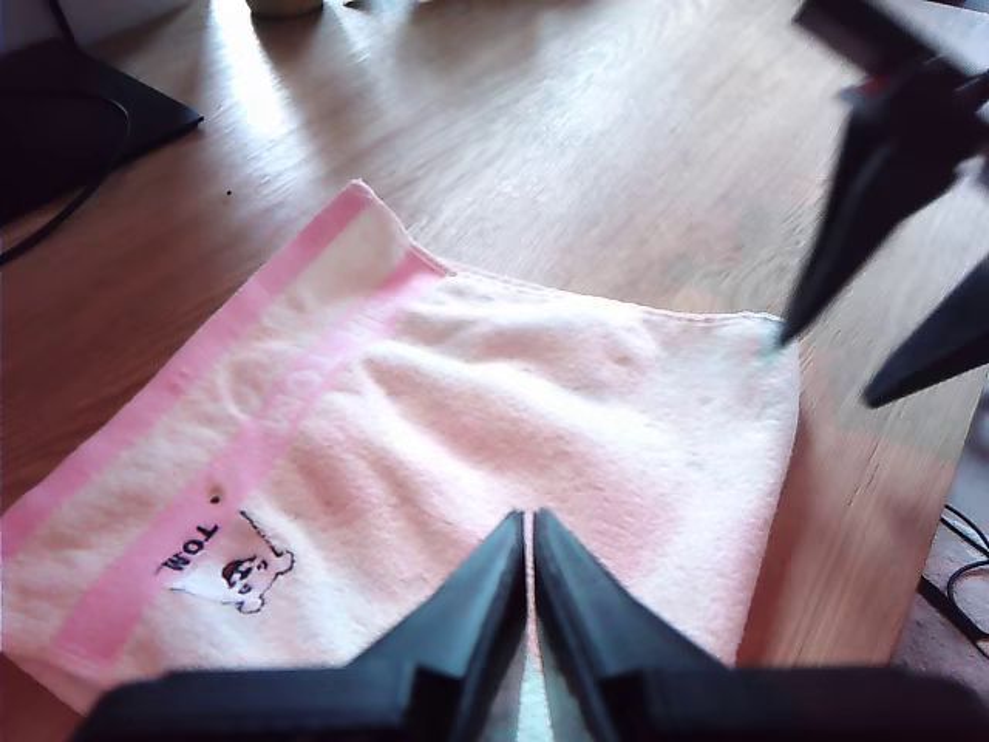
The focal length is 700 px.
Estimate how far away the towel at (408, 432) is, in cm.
26.1
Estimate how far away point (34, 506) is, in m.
0.236
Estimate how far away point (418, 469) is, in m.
0.251
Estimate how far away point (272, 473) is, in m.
0.251
